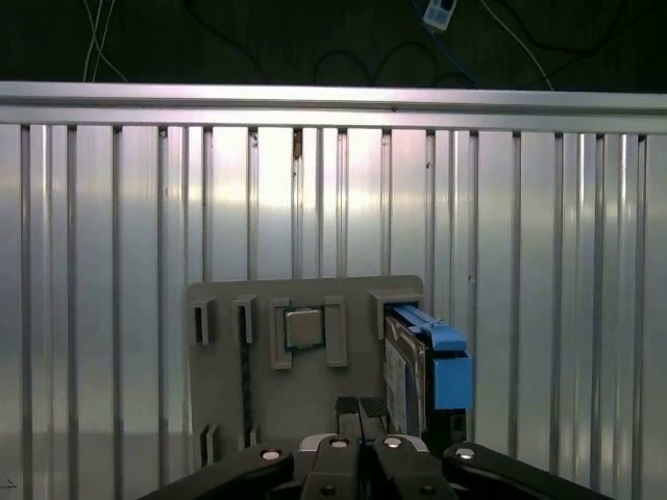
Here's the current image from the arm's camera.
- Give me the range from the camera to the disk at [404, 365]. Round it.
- approximately 26 centimeters
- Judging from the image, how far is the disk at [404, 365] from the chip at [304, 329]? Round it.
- approximately 12 centimeters
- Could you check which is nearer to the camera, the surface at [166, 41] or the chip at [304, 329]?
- the chip at [304, 329]
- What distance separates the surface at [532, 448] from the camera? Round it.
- approximately 38 centimeters
